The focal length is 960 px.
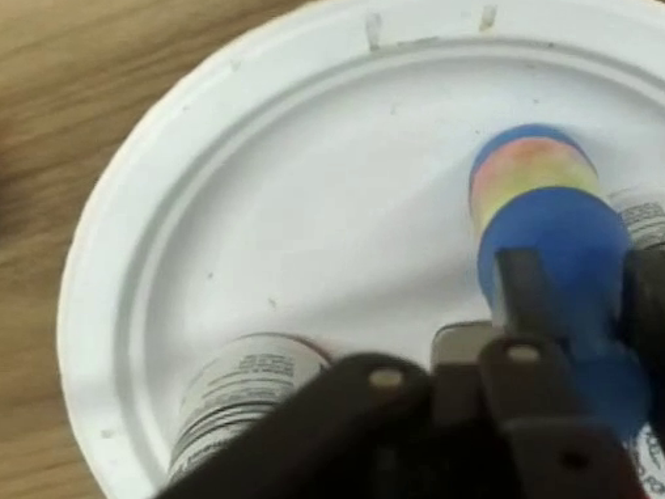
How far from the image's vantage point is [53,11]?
0.786 ft

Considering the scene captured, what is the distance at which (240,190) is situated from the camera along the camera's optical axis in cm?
25.2

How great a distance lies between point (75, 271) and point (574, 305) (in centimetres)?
13.3

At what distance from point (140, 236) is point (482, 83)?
0.306 feet

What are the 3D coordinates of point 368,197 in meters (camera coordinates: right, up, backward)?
(0.010, 0.014, -0.254)

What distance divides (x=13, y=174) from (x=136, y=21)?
0.055m

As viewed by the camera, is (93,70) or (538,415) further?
(93,70)

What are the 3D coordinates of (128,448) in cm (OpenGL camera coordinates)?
(-5.5, -5.4, -27.4)

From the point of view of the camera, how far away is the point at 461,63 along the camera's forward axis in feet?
0.746

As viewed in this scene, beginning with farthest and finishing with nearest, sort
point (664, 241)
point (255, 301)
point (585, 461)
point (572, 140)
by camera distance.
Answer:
point (255, 301)
point (572, 140)
point (664, 241)
point (585, 461)

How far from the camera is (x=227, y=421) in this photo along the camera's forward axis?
237 millimetres

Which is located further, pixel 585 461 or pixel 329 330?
pixel 329 330

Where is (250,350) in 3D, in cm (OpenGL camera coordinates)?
(-2.2, -2.7, -26.7)

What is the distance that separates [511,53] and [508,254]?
78mm

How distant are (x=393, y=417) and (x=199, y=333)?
0.547 ft

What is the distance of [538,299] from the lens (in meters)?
0.144

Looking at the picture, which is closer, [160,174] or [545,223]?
[545,223]

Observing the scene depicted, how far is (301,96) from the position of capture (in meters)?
0.228

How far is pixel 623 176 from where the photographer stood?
246 mm

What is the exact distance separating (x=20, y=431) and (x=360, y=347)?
0.346ft

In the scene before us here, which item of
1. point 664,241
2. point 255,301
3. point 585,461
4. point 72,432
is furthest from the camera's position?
point 72,432

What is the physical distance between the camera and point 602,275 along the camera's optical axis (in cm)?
17.6

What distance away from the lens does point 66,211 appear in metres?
0.265
